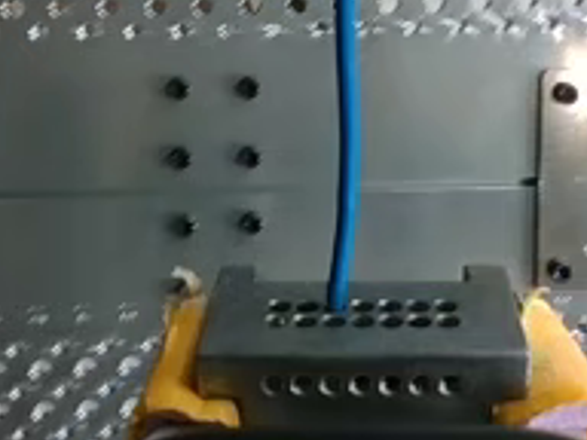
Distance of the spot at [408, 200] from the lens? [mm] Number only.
411
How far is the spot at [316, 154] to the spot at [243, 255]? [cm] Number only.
5.7
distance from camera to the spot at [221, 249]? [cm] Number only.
41.6
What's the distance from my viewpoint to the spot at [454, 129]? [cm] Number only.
40.5
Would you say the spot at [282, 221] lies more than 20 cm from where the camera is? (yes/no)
Yes.
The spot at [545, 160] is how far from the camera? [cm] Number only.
40.3
